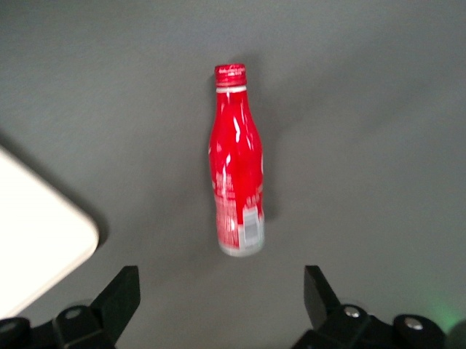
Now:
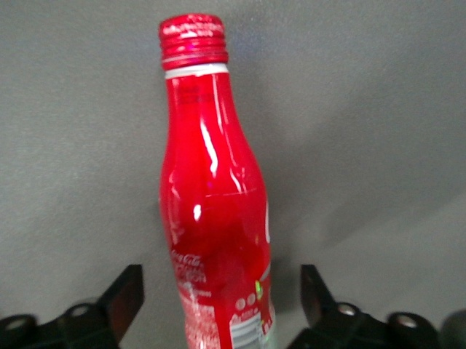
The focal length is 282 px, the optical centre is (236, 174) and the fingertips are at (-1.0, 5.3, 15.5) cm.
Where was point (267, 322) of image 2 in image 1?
[260, 216]
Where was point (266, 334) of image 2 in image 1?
[259, 222]
